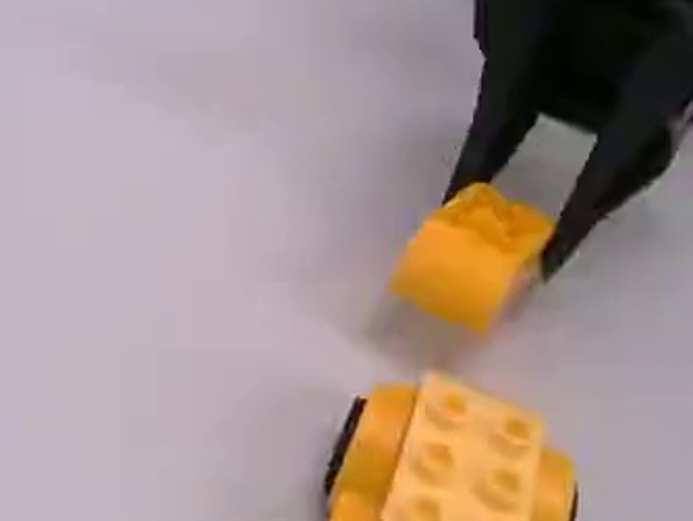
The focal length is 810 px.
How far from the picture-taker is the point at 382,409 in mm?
200

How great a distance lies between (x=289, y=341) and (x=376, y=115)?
14.9 cm

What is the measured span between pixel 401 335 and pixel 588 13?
124 mm

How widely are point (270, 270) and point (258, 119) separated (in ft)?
0.307

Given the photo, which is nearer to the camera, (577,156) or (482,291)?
(482,291)

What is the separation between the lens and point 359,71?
15.49 inches

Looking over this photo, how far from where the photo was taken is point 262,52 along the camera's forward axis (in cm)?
38.7

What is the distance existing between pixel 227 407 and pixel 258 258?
0.215ft

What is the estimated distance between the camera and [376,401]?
202mm

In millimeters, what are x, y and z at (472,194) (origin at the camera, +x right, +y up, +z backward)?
(40, 21, -266)

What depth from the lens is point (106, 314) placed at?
0.245m

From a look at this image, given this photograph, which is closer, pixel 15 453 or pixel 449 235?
pixel 15 453

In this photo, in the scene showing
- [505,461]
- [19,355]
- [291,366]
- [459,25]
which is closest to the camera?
[505,461]

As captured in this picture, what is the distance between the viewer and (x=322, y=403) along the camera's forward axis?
0.239 meters

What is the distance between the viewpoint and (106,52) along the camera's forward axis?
1.169ft

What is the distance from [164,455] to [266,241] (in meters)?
0.096

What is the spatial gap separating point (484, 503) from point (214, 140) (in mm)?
198

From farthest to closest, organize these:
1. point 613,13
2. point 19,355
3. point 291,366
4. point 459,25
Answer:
point 459,25 > point 613,13 > point 291,366 > point 19,355

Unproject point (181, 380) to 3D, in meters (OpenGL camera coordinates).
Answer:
(-0.048, -0.035, -0.233)

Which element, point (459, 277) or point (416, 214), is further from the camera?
point (416, 214)

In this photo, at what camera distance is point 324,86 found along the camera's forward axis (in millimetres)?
378

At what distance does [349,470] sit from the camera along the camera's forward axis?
0.194m

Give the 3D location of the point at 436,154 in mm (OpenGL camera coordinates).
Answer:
(39, 46, -356)
